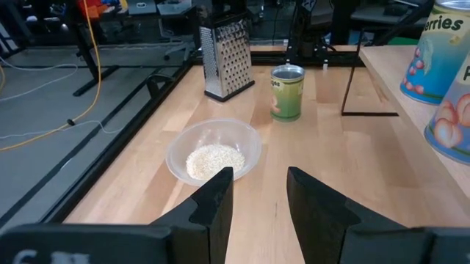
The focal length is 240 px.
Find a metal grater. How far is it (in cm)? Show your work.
Position in the image: (224, 39)
Endpoints: (221, 23), (231, 97)
Size in the image = sqrt((231 - 221)^2 + (97 - 23)^2) = 75 px
Physical size: about 17.3 cm
Depth = focal length * physical size / size in the image = 240 * 17.3 / 75 = 55.4 cm
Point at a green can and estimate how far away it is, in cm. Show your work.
Position in the image: (288, 74)
Endpoints: (287, 121), (288, 65)
Size in the image = sqrt((288 - 287)^2 + (121 - 65)^2) = 56 px
Physical size: about 11.7 cm
Depth = focal length * physical size / size in the image = 240 * 11.7 / 56 = 50.1 cm
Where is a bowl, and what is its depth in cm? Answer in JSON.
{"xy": [225, 131], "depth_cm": 45.1}
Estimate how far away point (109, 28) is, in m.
3.518
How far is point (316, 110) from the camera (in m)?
0.530
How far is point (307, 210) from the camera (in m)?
0.081
